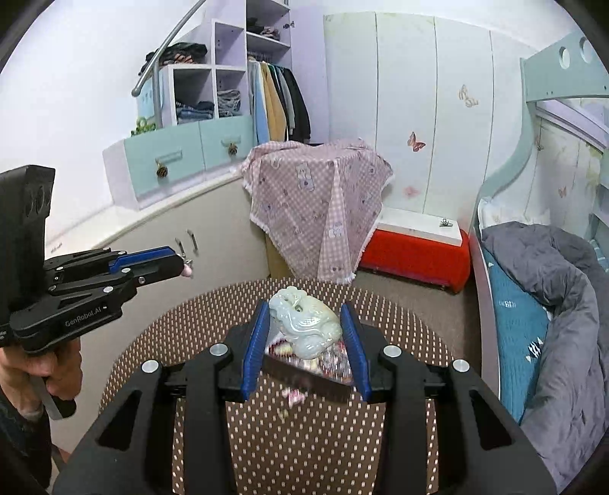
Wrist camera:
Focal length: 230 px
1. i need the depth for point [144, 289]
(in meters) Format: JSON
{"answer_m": 0.729}
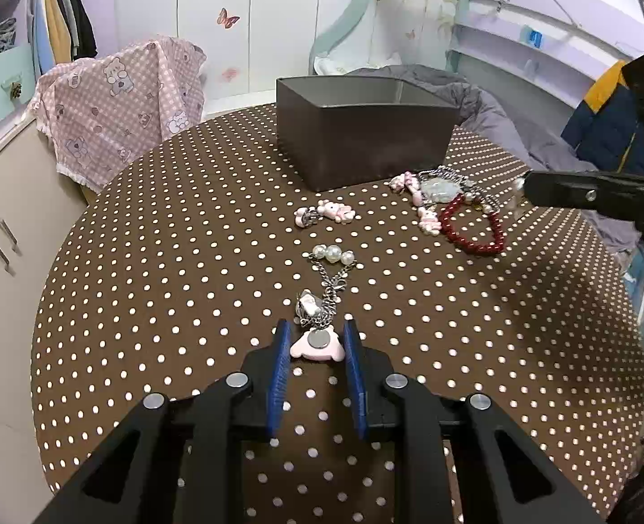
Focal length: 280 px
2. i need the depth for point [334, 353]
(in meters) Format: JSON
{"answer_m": 0.119}
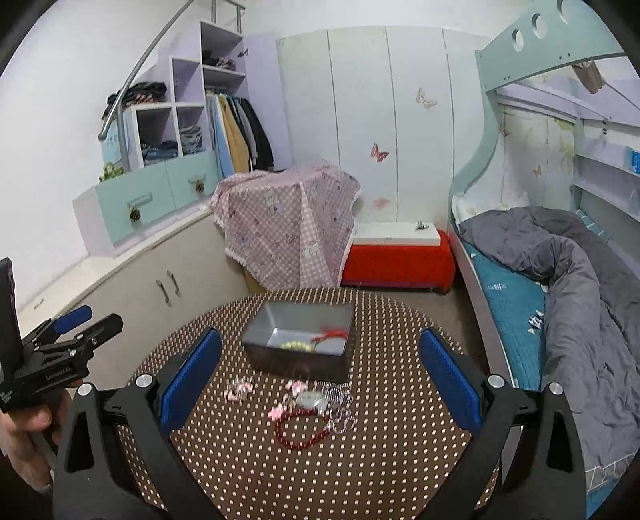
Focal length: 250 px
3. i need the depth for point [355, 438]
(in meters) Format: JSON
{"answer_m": 0.231}
